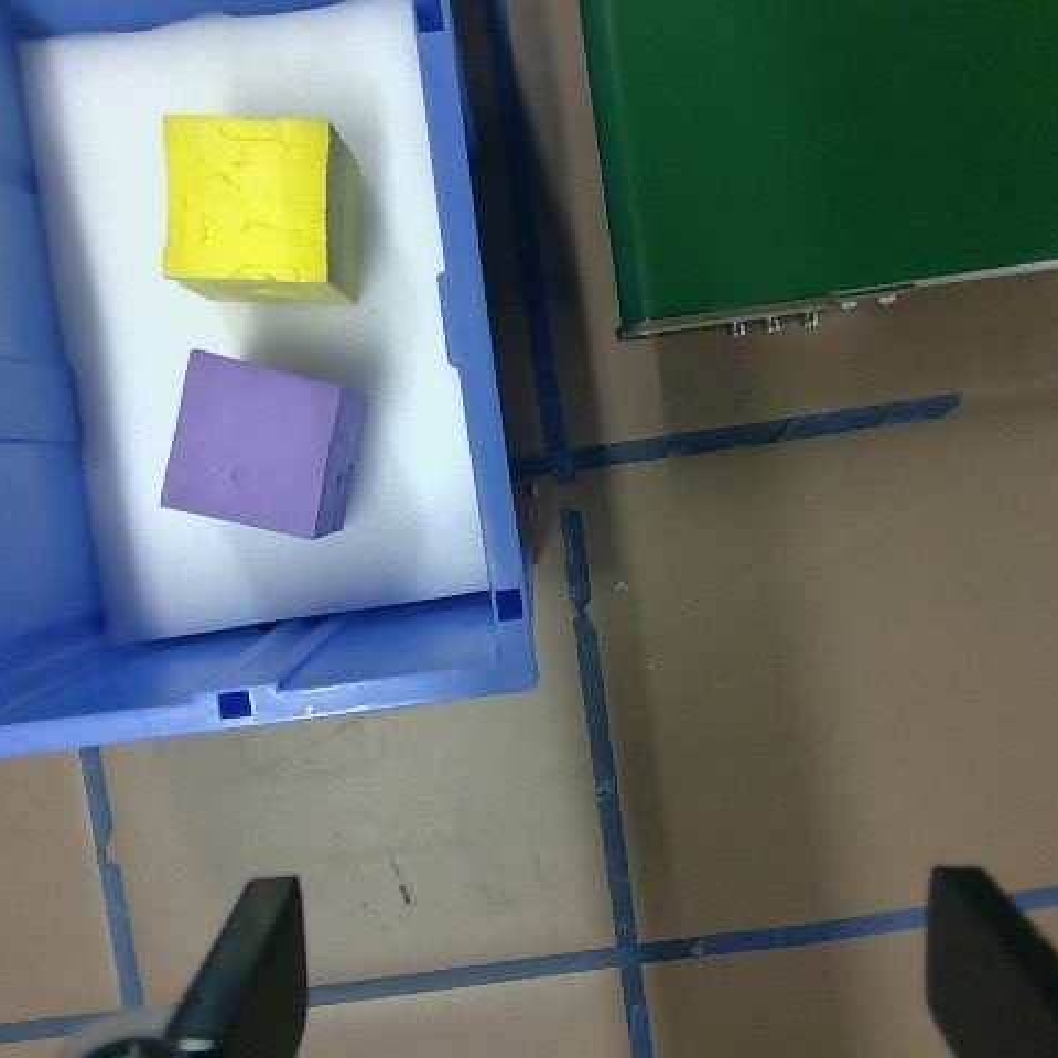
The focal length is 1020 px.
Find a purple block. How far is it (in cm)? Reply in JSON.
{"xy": [263, 446], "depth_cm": 36.9}
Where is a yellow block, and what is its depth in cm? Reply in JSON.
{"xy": [254, 206], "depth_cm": 36.6}
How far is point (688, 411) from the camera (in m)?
0.457
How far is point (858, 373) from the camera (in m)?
0.454
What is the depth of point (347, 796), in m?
0.477
